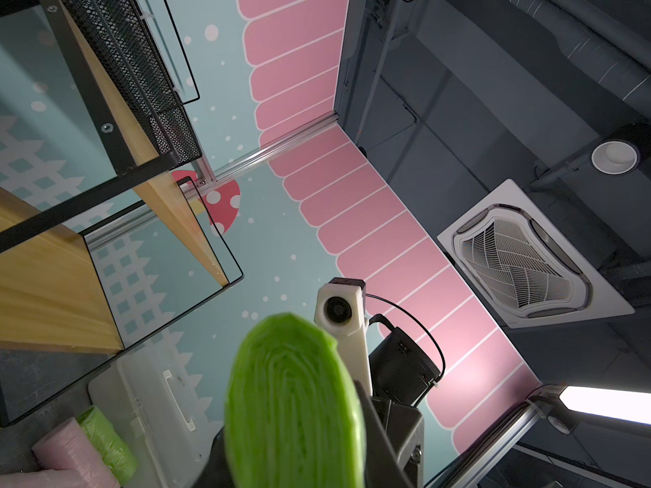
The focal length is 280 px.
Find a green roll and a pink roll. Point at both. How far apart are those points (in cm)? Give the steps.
Green roll: pixel (118, 458), depth ≈ 47.9 cm
Pink roll: pixel (63, 449), depth ≈ 39.8 cm
Offset in the image plane ≈ 7.4 cm
Depth offset = 47.9 - 39.8 = 8.1 cm
Distance = √(offset in the image plane² + depth offset²) = √(7.4² + 8.1²) = 11.0 cm
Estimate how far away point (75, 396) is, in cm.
52.2
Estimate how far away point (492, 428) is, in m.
0.724
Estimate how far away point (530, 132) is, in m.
1.973
